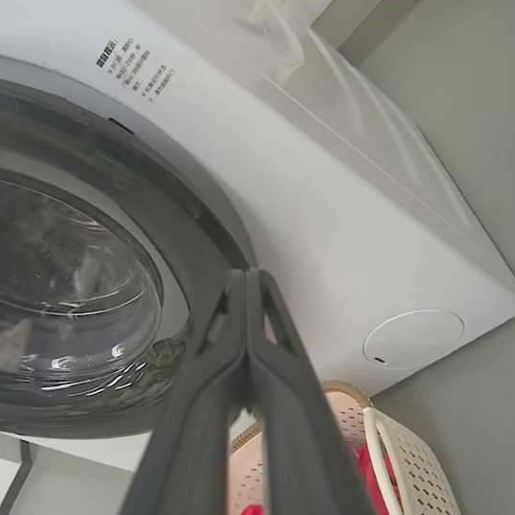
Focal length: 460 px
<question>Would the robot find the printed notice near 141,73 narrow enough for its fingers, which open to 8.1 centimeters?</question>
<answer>yes</answer>
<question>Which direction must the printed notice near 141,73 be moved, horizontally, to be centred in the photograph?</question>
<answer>right</answer>
